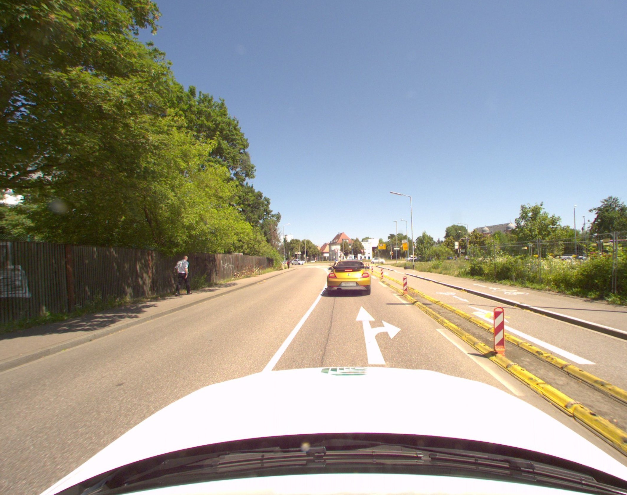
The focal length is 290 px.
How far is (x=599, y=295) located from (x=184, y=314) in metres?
12.5

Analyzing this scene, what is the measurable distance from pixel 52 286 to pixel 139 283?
3.81 m

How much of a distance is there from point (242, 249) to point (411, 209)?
2624 centimetres

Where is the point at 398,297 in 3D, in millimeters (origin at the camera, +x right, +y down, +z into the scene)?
(3243, 1883, 10499)

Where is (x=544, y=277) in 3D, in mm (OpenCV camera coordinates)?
(9508, 1200, 10912)

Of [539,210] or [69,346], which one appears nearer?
[69,346]

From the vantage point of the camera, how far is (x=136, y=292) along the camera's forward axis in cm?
1208

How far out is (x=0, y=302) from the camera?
7.27 meters

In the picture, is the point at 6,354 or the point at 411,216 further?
the point at 411,216

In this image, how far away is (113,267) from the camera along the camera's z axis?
35.8ft

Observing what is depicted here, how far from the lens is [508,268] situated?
13346 millimetres

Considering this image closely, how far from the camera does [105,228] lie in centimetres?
1505

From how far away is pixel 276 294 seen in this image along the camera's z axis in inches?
524

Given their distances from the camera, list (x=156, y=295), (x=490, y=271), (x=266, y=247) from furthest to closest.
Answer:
(x=266, y=247) > (x=490, y=271) > (x=156, y=295)

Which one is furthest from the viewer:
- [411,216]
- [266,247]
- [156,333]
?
[266,247]

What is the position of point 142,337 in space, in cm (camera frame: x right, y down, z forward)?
(-357, 190, 640)

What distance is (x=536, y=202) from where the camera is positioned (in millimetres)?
20745

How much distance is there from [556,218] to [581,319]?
19412 millimetres

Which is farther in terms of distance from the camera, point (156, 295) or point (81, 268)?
point (156, 295)

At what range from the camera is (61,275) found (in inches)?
350

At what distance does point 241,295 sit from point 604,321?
12427 mm

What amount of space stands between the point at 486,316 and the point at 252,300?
8363mm

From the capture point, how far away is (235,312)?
9022 mm
